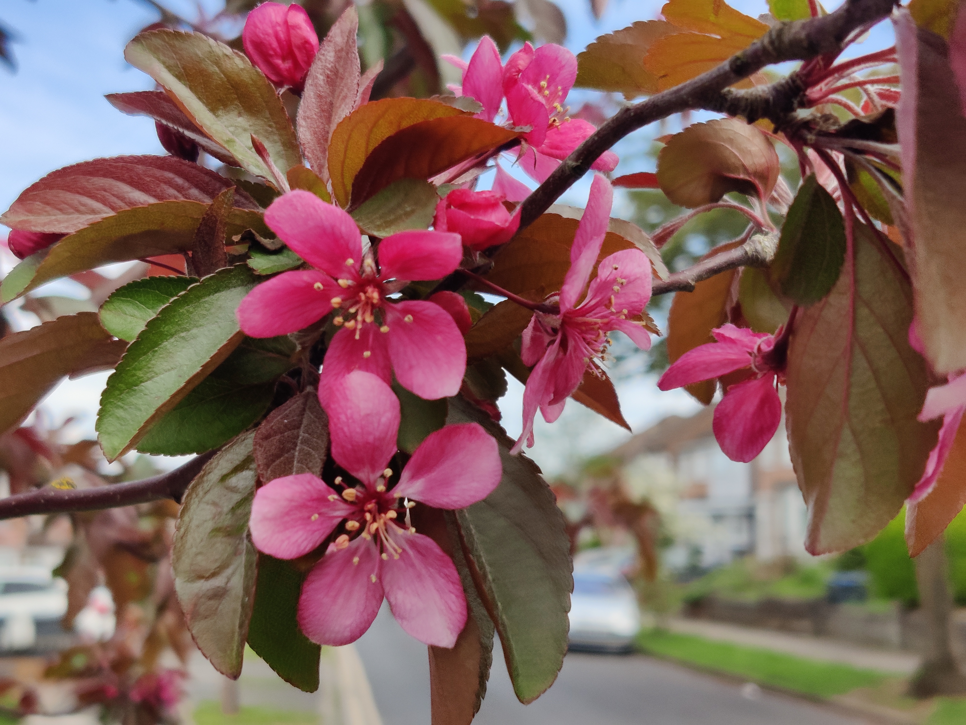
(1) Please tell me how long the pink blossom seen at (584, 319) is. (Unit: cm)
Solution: 4.7 centimetres
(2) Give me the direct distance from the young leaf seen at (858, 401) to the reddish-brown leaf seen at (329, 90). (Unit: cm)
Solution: 10.3 centimetres
